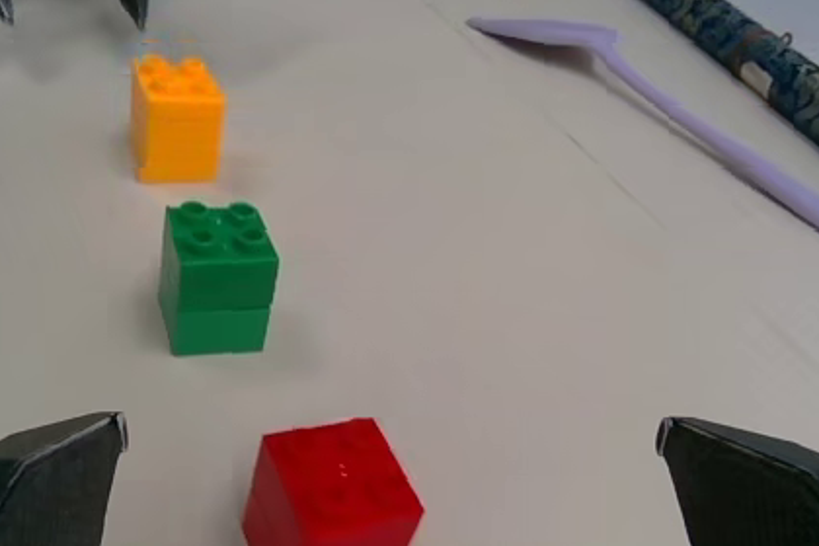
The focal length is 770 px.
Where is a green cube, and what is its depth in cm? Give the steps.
Location: (217, 273)
Opposite edges: (216, 353), (221, 205)
Size in the image = √((221 − 216)² + (353 − 205)²) = 148 px
Real size ≈ 4.8 cm
Depth = focal length × real size ÷ size in the image = 770 × 4.8 ÷ 148 = 25.0 cm
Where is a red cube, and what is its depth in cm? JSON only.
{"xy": [332, 513], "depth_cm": 17.5}
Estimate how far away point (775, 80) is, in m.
0.619
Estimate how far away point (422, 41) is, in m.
0.515
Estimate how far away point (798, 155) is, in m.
0.556
